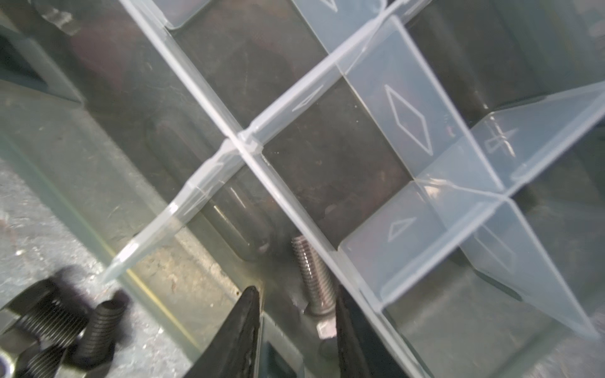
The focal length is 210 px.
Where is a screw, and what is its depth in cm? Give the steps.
Location: (93, 348)
Opposite edges: (86, 327), (113, 339)
Size in the image = √((113 - 86)² + (339 - 327)²) = 30 px
Actual size ≈ 1.6 cm
Depth = focal length · actual size / size in the image = 210 · 1.6 / 30 = 11.2 cm
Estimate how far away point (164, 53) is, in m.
0.063
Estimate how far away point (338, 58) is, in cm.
6.8
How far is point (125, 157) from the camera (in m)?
0.117
